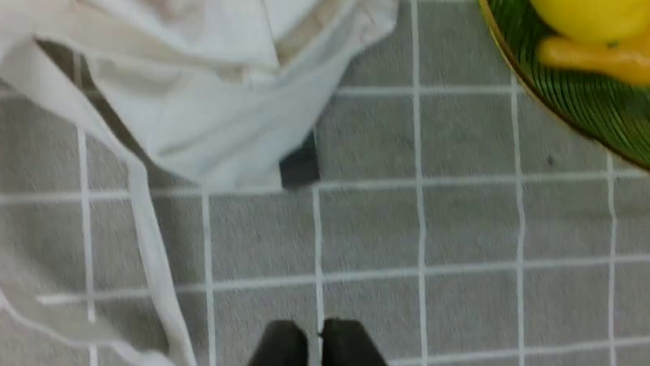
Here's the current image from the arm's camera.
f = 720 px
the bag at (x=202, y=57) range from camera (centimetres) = 23
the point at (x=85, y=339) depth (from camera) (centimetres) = 28
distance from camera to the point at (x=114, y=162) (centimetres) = 29
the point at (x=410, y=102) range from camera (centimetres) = 32
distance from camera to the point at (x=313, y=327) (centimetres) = 31
